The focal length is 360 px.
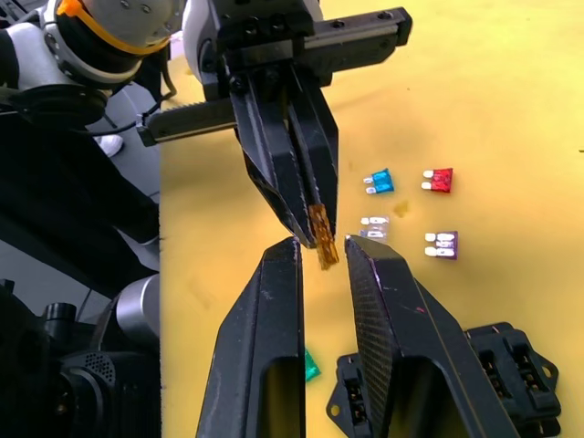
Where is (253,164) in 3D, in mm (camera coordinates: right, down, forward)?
(-11, -18, 120)

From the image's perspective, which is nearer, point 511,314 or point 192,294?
point 511,314

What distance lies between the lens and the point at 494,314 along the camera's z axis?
7.56 inches

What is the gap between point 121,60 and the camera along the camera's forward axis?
0.25 metres

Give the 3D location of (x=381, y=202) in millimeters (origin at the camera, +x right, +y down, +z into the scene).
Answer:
(65, -11, 248)

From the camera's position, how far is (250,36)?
0.12 meters

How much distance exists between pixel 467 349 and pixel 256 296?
0.130 ft

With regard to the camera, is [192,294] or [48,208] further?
[48,208]

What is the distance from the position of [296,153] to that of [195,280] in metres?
0.16

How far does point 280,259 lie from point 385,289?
0.96 inches

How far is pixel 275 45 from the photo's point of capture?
5.11 inches

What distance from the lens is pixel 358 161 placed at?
0.885ft

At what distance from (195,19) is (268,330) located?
125 mm

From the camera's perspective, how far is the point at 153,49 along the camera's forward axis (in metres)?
0.25

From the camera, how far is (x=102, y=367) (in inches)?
13.40

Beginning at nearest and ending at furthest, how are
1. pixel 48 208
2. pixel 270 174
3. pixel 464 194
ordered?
pixel 270 174 < pixel 464 194 < pixel 48 208

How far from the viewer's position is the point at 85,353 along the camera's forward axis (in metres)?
0.35

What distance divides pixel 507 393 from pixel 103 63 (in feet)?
0.99

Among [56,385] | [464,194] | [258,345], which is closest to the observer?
[258,345]

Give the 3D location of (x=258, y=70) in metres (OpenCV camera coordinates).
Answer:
(-0.011, -0.055, 0.134)

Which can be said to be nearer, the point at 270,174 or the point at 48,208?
the point at 270,174

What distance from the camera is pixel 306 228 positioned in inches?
4.14

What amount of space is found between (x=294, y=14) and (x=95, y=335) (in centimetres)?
41.3
